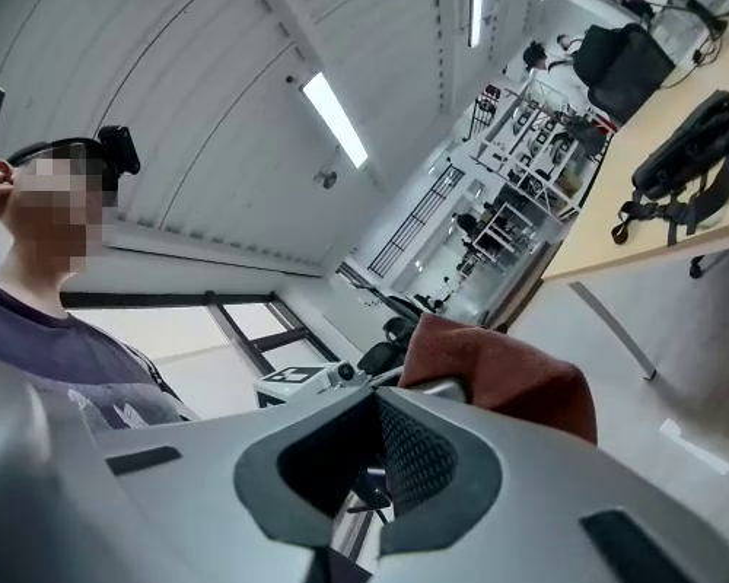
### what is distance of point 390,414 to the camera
about 0.3 feet

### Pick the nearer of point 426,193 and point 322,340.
point 322,340

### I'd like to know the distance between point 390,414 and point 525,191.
about 13.4 feet

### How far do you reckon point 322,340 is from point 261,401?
about 7.9 feet

